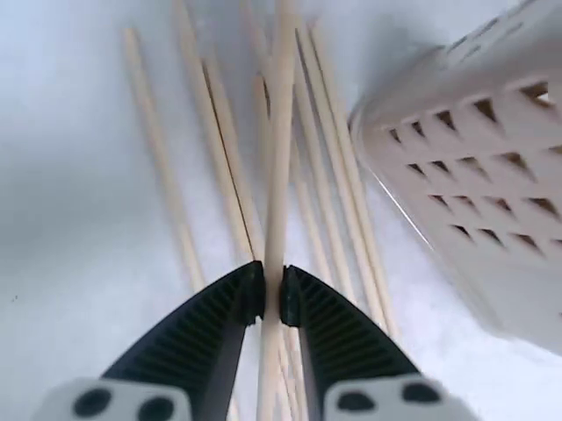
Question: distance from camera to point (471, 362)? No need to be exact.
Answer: 22 centimetres

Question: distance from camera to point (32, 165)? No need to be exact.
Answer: 16 centimetres

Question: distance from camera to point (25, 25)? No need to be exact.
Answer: 16 centimetres

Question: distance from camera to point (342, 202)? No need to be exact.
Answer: 20 centimetres

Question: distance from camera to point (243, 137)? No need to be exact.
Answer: 18 centimetres

